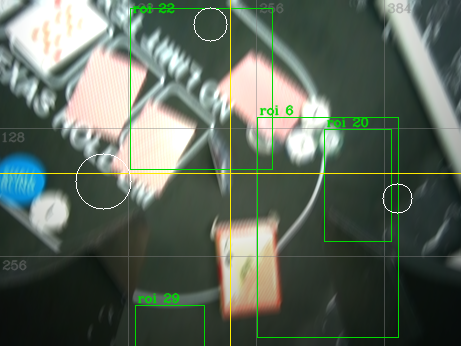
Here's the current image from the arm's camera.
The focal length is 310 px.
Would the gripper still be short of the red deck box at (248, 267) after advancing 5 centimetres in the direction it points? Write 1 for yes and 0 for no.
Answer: 1
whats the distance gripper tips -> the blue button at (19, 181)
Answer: 29.3 centimetres.
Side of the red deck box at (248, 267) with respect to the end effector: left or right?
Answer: Right.
